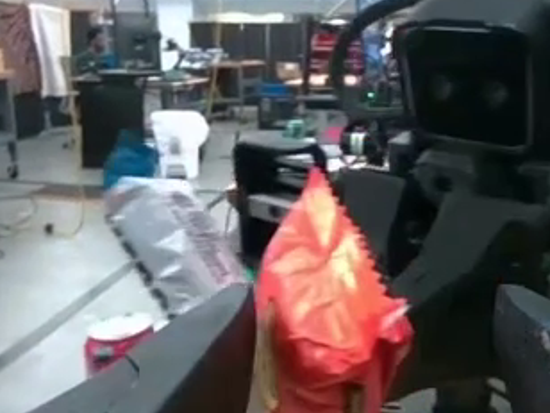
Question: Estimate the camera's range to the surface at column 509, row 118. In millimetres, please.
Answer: About 176 mm.

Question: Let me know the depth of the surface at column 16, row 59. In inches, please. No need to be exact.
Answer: Roughly 217 in from the viewpoint.

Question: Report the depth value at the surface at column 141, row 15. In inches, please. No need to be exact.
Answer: 220 in or so.

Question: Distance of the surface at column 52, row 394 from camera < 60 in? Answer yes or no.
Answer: No.

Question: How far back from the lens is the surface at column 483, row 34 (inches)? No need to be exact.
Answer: Approximately 7 in.

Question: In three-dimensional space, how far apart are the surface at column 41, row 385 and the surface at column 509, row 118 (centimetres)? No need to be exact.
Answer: About 251 cm.

